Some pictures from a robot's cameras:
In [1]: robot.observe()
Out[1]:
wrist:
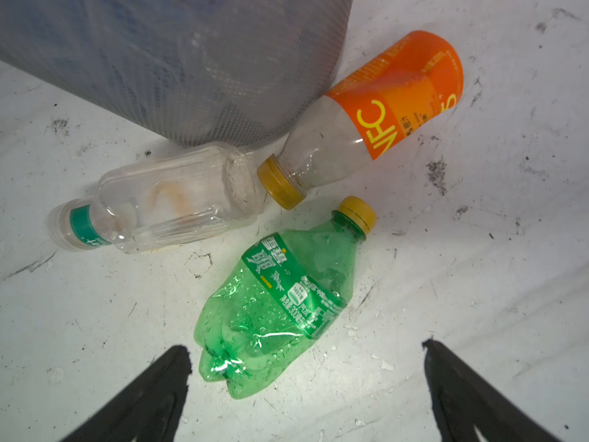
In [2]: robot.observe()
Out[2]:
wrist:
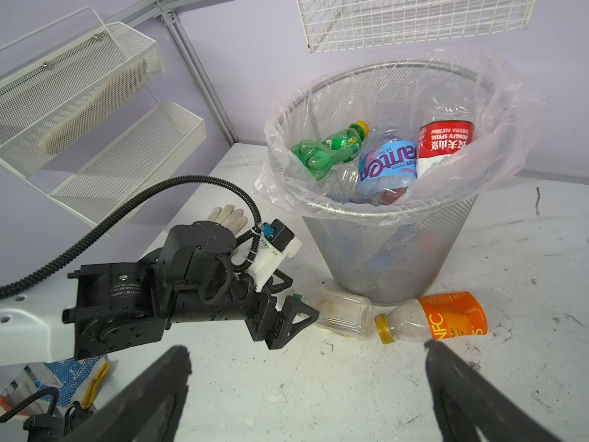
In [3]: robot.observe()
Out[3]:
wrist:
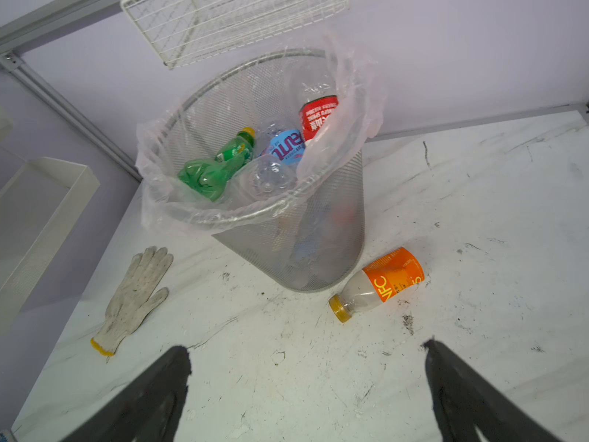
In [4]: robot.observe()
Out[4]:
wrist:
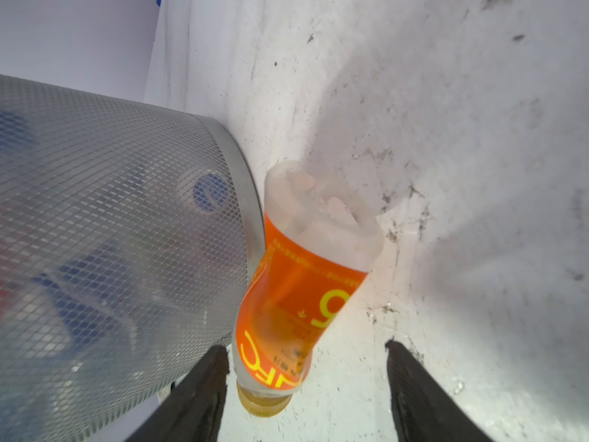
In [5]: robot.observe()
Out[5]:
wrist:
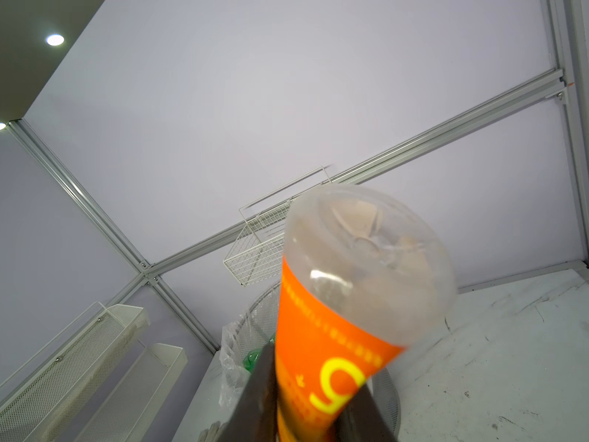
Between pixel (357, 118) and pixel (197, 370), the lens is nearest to pixel (357, 118).
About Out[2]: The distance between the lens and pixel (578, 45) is 35 centimetres.
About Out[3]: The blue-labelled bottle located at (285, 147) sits 34 centimetres from the camera.
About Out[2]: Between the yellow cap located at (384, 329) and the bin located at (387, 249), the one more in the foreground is the bin.
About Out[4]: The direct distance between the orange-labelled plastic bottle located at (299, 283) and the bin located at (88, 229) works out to 11 centimetres.
